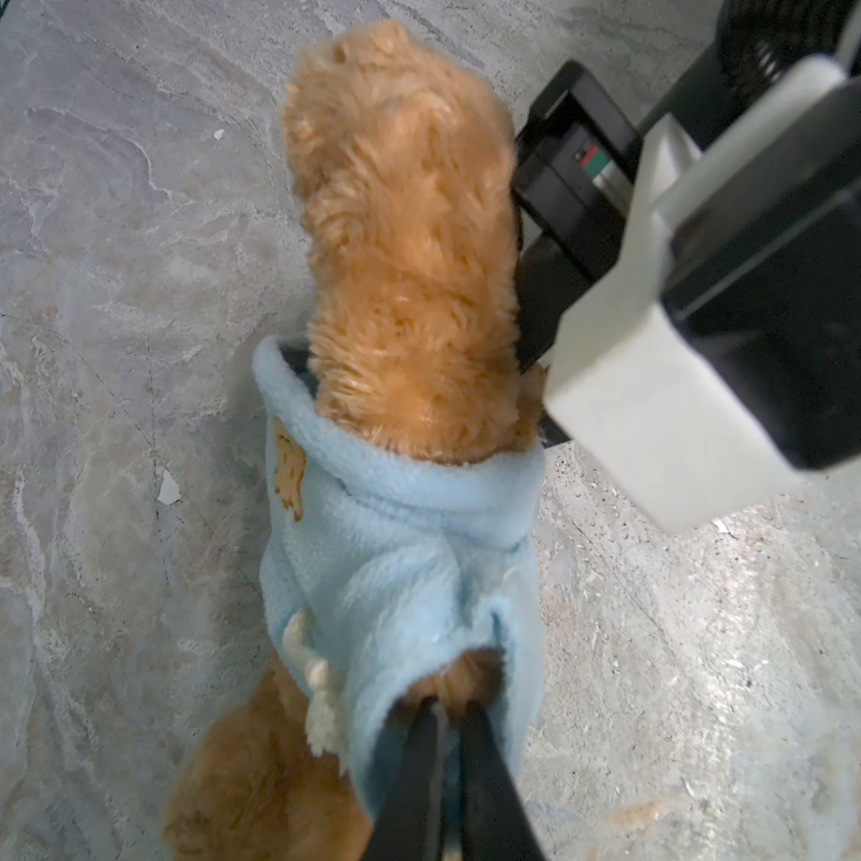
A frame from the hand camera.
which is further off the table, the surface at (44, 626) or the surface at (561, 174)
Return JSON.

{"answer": "surface at (561, 174)"}

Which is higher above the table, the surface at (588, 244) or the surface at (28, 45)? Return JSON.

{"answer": "surface at (588, 244)"}

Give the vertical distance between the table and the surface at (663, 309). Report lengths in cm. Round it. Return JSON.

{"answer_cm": 22}

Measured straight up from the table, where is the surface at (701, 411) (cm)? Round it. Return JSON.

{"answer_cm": 21}

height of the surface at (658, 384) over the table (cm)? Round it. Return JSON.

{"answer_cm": 21}

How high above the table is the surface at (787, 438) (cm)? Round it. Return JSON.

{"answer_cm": 21}

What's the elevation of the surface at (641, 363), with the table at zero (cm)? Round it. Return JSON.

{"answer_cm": 21}

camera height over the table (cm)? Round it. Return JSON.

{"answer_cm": 27}

